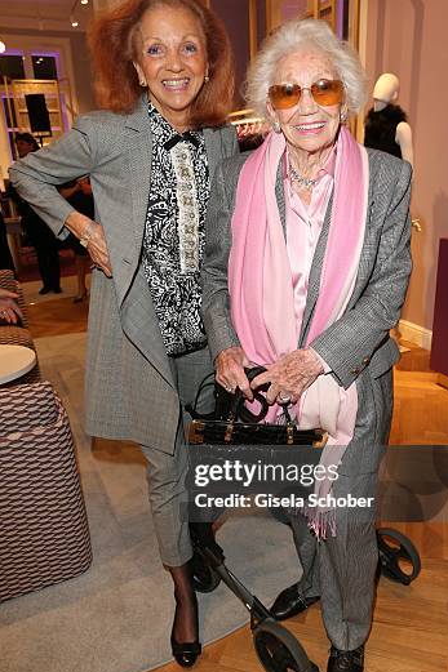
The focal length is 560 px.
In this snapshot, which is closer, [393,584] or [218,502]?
[218,502]

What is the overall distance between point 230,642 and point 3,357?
1.68 meters

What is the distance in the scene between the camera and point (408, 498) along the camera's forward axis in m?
2.64

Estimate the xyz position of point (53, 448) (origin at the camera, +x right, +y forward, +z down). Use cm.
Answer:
(-63, 207, 42)

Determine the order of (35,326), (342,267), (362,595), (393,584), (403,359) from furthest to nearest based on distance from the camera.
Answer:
(35,326) → (403,359) → (393,584) → (362,595) → (342,267)

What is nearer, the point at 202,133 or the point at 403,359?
the point at 202,133

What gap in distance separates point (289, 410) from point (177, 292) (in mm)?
490

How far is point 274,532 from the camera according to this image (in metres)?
2.51

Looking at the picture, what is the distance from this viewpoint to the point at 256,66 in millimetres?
1435

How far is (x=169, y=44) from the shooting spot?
1.52 m

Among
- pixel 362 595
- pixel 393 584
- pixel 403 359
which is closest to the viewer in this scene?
pixel 362 595

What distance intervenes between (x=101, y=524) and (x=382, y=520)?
1.32 metres

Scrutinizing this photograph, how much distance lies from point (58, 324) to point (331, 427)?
4.80 meters

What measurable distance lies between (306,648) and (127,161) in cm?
167

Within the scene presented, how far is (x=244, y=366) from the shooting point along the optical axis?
1486mm

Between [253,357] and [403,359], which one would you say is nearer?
[253,357]

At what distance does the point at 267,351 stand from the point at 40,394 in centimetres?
95

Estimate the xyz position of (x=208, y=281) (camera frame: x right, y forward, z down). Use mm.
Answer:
(-44, 1622, -157)

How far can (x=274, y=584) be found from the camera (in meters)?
2.19

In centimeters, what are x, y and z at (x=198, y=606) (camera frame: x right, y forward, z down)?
(-10, 205, 101)

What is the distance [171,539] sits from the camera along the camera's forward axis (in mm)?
1808

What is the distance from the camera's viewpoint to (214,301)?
5.25 ft

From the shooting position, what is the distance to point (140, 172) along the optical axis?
1.55m
